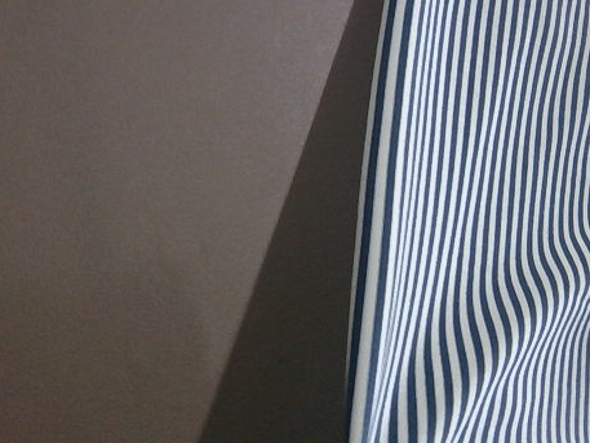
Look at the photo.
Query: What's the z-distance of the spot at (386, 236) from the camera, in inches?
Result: Around 8.1 inches.
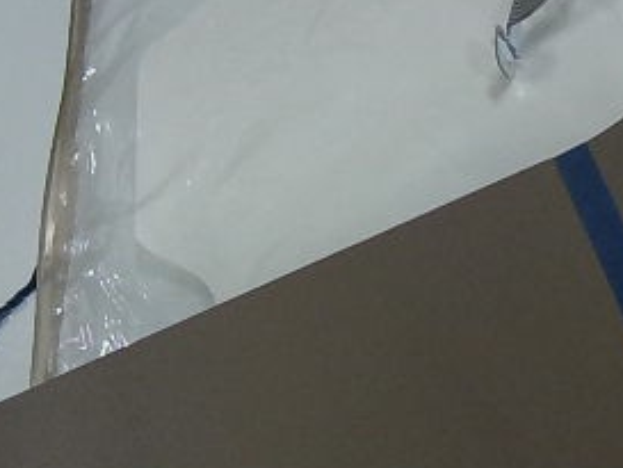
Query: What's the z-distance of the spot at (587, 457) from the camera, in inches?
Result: Around 9.8 inches.
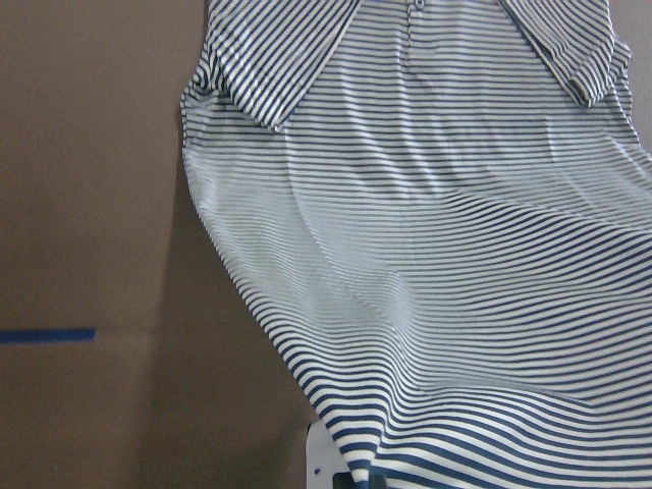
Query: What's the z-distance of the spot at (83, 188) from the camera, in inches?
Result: Around 15.0 inches.
